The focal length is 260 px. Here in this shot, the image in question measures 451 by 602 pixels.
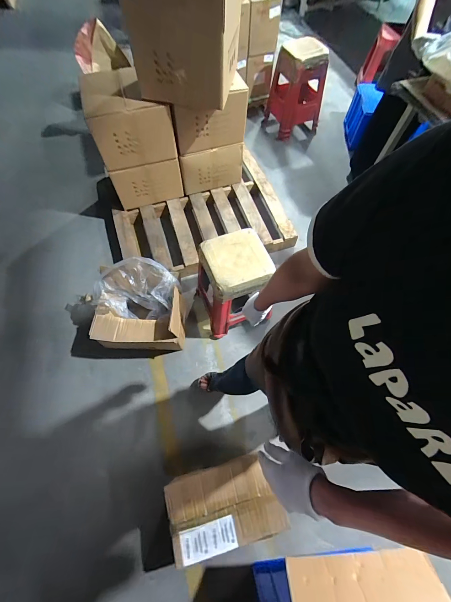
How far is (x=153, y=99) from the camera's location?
144.9cm

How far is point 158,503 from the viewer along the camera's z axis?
50.13 inches

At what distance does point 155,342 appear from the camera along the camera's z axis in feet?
4.29

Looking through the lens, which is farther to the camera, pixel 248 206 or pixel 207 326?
pixel 248 206

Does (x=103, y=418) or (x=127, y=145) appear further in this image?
(x=127, y=145)

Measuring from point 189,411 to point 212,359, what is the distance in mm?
299

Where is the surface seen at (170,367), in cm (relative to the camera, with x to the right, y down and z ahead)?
(-30.8, 37.5, 146.4)

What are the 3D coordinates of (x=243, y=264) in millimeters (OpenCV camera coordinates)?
(80, -166, 1174)

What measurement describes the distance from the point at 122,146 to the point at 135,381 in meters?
1.36

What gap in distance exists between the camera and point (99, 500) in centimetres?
122.5

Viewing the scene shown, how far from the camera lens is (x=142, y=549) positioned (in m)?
1.15

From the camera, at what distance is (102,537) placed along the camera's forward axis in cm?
114.4

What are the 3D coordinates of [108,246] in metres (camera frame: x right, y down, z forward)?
(-1.003, -0.465, 2.231)

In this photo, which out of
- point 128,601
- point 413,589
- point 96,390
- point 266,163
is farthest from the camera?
point 266,163

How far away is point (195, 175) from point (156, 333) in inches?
47.19

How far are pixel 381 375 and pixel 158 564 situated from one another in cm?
145.9

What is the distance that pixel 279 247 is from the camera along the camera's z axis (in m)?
1.81

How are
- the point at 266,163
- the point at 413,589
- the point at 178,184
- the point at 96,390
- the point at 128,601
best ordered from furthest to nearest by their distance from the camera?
the point at 266,163
the point at 178,184
the point at 96,390
the point at 128,601
the point at 413,589

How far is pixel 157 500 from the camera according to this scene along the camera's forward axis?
1282 mm

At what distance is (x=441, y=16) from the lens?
55.71 inches

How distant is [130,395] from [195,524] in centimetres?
66.8

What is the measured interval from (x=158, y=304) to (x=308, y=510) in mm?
1129

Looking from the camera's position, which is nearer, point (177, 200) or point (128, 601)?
point (128, 601)
